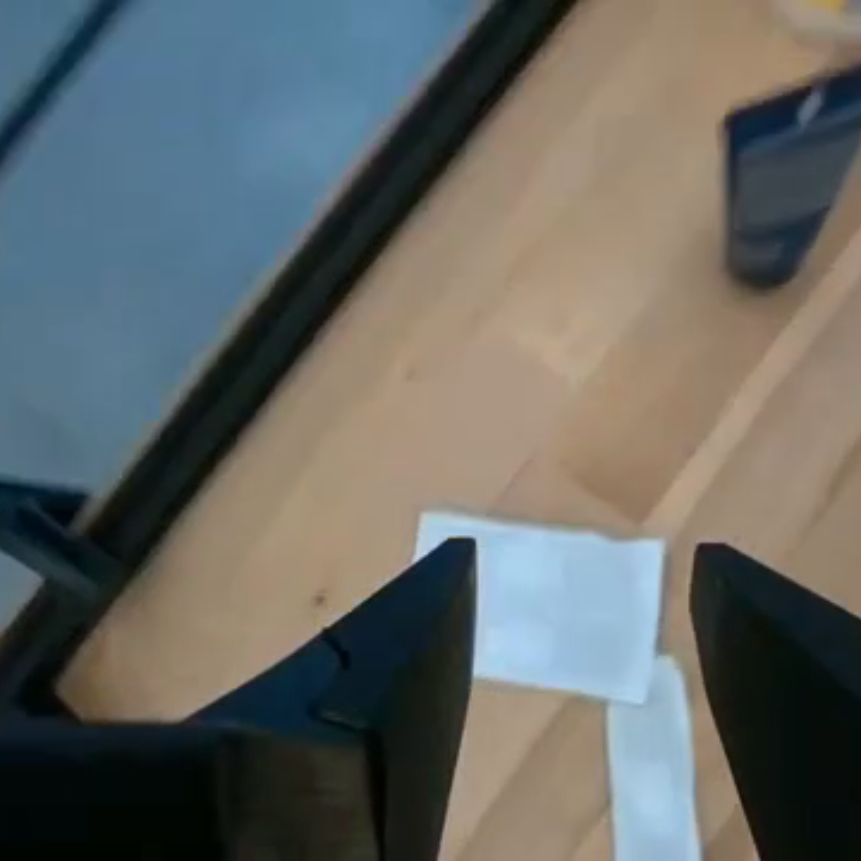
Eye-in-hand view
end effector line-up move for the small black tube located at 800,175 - Right 7.0 centimeters, up 5.1 centimeters.
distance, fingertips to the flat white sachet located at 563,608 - 16.7 centimeters.
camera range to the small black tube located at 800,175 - 21.5 centimeters.
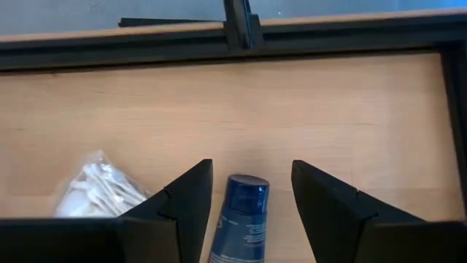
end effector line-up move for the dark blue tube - Left 0.3 centimeters, down 4.6 centimeters.
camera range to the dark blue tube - 14.4 centimeters.
